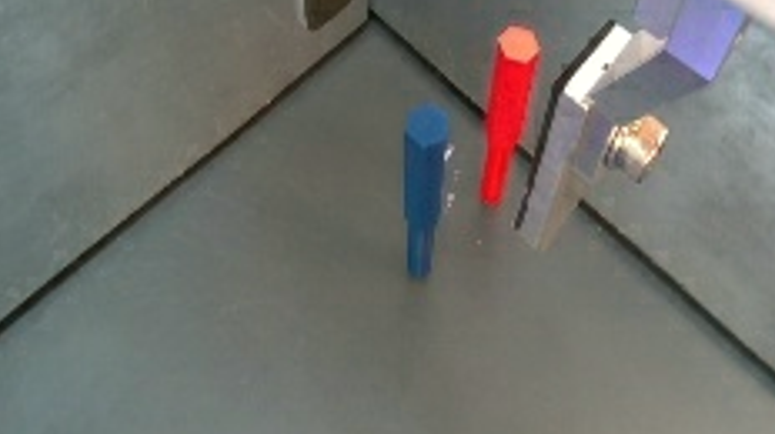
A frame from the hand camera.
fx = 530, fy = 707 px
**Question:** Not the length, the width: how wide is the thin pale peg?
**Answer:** The camera can't see the thin pale peg from here.

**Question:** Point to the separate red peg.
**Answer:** (509, 115)

